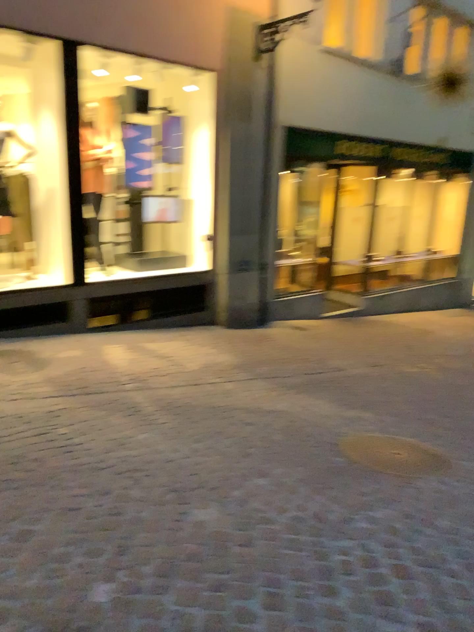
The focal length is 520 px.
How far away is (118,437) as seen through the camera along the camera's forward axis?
315cm

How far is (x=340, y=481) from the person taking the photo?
111 inches

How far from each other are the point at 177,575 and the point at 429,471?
1768 millimetres

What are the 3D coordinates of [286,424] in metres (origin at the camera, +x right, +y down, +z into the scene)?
(0.35, 0.81, 3.67)

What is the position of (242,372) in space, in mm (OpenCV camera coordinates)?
(56, 600, 4926)

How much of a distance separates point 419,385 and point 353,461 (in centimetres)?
211

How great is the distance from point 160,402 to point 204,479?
125 cm

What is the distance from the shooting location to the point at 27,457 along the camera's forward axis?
9.06 feet

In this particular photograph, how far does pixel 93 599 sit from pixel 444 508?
5.71 feet

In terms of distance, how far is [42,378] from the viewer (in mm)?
4145

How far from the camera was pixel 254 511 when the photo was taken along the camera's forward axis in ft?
7.95

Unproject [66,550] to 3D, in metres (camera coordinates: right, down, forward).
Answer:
(-0.65, 0.93, 2.01)

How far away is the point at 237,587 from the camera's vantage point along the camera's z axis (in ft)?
6.17

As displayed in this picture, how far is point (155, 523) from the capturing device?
225cm

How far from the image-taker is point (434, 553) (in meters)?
2.21

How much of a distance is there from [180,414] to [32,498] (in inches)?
54.9

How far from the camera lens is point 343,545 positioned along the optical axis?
2203mm
